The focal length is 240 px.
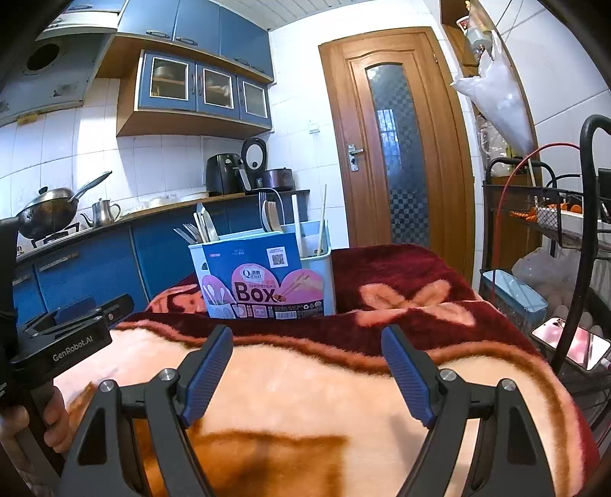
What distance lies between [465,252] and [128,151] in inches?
82.57

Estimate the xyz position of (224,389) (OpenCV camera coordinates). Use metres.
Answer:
(-0.071, 0.107, 0.173)

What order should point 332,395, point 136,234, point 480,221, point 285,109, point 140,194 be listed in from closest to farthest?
point 332,395
point 136,234
point 140,194
point 480,221
point 285,109

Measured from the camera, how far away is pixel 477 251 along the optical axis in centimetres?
118.8

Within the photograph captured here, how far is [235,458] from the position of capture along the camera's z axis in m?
0.11

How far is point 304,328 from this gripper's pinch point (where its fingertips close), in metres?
0.13

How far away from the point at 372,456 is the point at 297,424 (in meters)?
0.06

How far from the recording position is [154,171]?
1.08 meters

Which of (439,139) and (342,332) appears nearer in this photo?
(342,332)

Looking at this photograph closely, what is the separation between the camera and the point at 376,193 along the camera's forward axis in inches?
55.09

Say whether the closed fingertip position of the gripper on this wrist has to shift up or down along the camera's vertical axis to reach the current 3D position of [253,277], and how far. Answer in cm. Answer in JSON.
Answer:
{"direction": "up", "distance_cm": 2.2}

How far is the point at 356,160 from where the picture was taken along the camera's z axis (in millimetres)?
1380

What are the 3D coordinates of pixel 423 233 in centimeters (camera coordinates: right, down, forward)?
(74.3, -20.0, 134.3)

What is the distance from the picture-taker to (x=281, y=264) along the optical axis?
26.1 centimetres

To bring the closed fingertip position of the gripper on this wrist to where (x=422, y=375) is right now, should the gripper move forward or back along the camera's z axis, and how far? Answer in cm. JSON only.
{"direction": "back", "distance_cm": 5.7}

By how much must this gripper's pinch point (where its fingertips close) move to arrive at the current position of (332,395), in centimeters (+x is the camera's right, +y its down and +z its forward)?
(1.9, 6.3, 3.0)

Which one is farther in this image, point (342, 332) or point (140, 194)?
point (140, 194)

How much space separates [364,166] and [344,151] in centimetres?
16.6

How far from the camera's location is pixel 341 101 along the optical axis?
1.27 m

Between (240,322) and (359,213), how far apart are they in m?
1.34

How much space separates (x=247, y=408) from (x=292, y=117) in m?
1.79

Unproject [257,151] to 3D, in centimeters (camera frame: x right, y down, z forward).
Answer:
(-36.1, -83.7, 156.1)

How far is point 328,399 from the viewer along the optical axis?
15.6 centimetres

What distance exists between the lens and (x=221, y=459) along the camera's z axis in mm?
105

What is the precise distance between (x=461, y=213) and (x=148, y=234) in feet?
5.25

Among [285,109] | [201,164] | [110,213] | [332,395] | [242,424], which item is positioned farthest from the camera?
[285,109]
